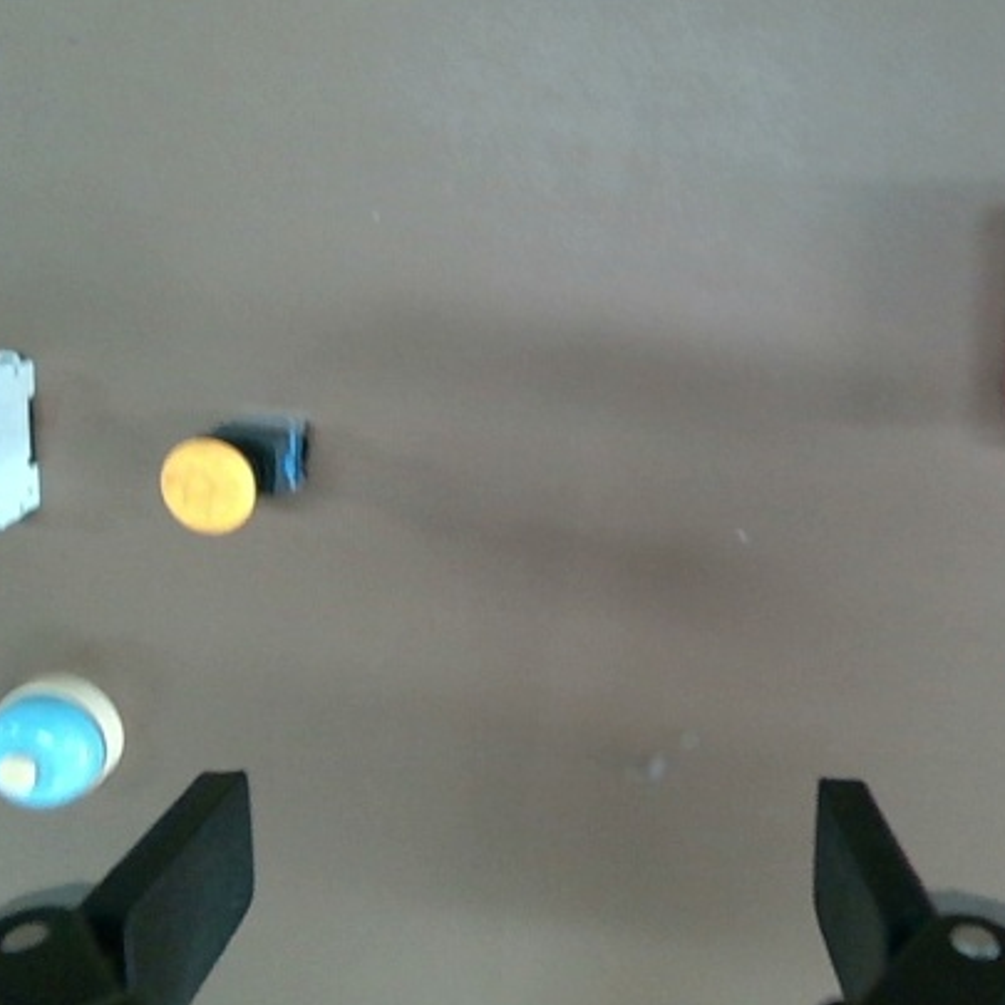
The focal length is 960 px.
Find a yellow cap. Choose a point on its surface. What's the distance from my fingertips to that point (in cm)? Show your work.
Where the fingertips would meet: at (543, 802), depth ≈ 16.4 cm
Yellow cap: at (207, 480), depth ≈ 39.4 cm
Forward = object depth - fingertip depth = 39.4 - 16.4 = 23.0 cm
Right of the fingertips ≈ -15.3 cm
Down from the fingertips ≈ -4.9 cm
Distance = √(forward² + right² + down²) = √(23.0² + (-15.3)² + (-4.9)²) = 28.1 cm
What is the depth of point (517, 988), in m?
0.538
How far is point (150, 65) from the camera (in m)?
0.428
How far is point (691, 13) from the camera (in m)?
0.415
